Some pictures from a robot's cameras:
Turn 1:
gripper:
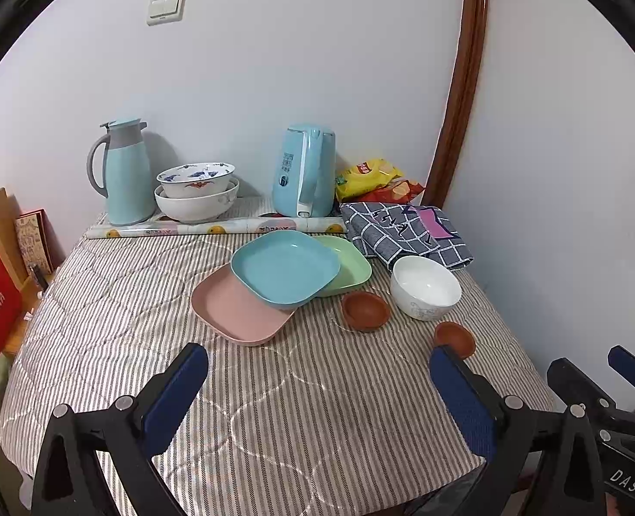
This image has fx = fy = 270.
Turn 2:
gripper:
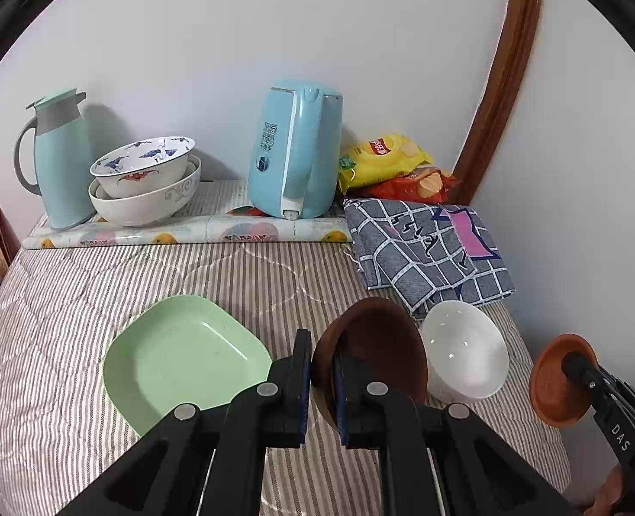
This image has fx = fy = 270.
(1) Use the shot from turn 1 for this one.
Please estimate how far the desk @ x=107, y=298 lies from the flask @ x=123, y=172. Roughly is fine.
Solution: 0.28 m
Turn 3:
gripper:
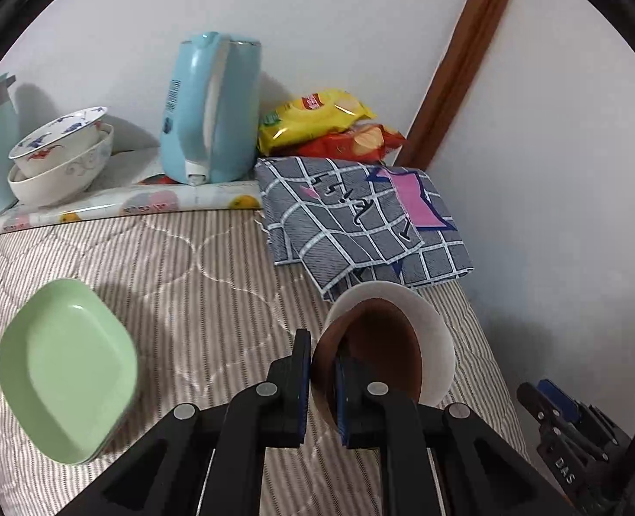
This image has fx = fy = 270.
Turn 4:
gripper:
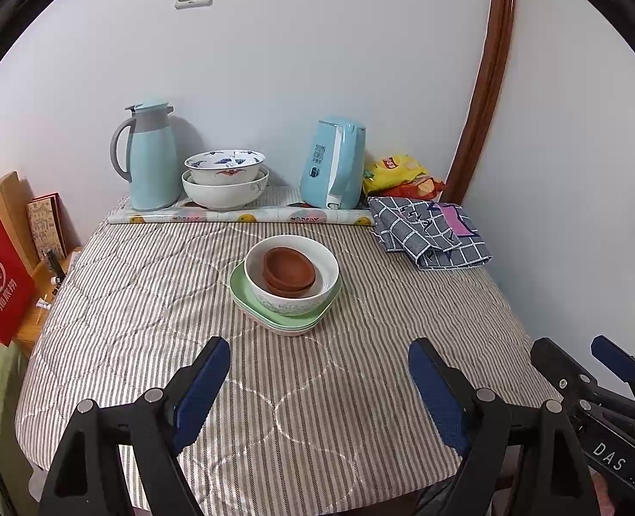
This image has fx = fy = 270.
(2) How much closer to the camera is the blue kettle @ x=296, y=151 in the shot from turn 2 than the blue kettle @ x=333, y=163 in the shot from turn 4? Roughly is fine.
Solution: 0.24 m
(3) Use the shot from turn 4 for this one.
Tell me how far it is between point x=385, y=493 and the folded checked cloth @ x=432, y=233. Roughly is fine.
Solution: 0.50 m
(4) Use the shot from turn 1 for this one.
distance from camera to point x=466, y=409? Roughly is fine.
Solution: 0.07 m
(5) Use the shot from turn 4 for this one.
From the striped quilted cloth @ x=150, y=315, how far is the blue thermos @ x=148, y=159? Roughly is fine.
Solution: 0.34 m
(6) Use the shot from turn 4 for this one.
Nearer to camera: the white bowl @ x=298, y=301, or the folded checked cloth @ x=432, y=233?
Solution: The white bowl
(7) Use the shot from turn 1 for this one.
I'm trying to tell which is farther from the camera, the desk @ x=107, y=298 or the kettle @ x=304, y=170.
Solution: The kettle
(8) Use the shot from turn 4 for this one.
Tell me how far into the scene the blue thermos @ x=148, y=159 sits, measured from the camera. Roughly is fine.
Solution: 0.45 m
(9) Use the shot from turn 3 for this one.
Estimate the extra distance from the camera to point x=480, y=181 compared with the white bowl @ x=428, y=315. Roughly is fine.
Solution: 0.19 m
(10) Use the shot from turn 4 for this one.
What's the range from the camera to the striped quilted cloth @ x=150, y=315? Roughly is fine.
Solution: 0.33 m
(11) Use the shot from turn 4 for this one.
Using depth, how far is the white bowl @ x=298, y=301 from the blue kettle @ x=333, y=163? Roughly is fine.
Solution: 0.34 m
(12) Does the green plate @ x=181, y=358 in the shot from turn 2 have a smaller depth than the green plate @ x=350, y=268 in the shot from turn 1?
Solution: Yep
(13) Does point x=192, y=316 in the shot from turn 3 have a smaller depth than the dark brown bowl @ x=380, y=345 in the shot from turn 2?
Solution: Nope
